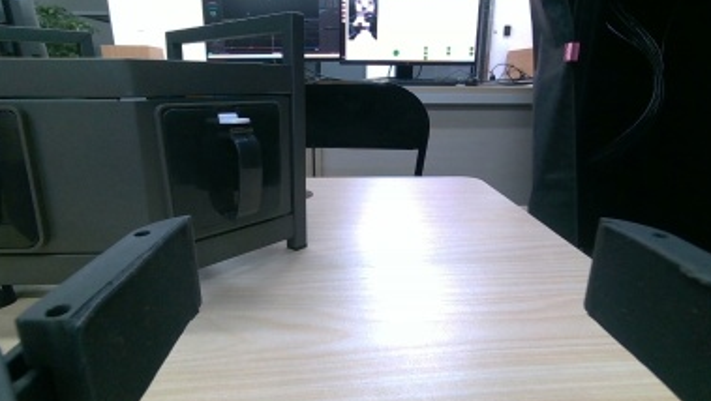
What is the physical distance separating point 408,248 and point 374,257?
0.032 metres

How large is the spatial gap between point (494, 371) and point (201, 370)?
0.120m

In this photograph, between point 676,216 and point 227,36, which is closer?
point 227,36

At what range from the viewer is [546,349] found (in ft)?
0.600

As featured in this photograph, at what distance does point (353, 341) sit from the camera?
18.6 centimetres

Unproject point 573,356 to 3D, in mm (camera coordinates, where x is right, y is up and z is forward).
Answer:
(96, -69, 178)

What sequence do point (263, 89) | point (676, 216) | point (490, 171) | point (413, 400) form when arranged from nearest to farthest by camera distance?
point (413, 400), point (263, 89), point (676, 216), point (490, 171)

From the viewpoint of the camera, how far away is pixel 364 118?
3.349 ft

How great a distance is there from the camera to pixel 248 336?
0.618 ft

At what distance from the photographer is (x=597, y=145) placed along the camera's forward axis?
4.101ft

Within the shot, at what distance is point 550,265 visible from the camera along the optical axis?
10.72 inches

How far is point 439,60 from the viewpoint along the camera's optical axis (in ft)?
5.932

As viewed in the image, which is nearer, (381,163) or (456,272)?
(456,272)

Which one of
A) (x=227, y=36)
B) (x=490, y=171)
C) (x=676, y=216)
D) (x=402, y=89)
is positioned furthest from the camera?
(x=490, y=171)

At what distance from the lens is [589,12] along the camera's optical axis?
1.190 metres

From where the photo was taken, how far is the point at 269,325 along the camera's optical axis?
0.648 feet

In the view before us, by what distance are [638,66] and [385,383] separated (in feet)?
4.492

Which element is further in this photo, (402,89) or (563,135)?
(563,135)

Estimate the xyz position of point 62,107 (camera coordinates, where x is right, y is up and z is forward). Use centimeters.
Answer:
(-13.8, 4.4, 19.0)

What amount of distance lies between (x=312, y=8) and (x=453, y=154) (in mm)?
886

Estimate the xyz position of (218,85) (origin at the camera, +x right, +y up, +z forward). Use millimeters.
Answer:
(-74, 63, 221)

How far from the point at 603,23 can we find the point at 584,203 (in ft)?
1.779

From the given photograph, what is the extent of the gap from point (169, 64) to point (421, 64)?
175.3 cm
